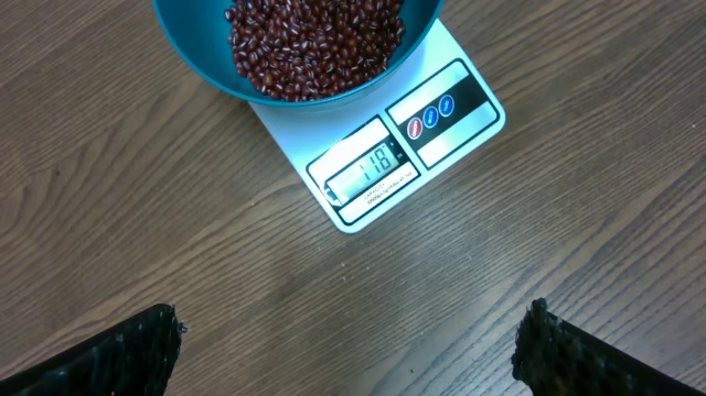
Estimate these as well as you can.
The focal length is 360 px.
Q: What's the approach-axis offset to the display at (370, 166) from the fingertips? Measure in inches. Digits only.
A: 7.1
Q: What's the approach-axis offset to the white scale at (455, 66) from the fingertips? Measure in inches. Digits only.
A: 8.2
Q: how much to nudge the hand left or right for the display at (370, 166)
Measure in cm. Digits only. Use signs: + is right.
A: 1.3
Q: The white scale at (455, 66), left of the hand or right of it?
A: right
